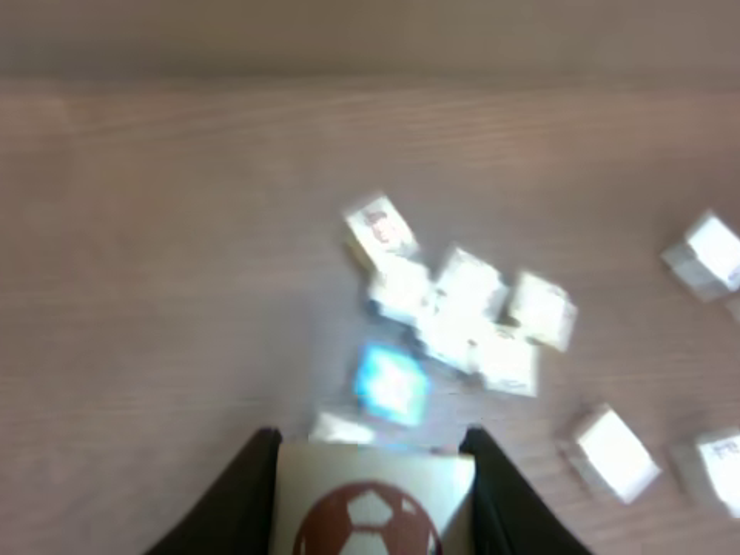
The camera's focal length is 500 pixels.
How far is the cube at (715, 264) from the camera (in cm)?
32.4
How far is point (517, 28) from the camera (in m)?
0.334
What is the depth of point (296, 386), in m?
0.300
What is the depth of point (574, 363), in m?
0.317
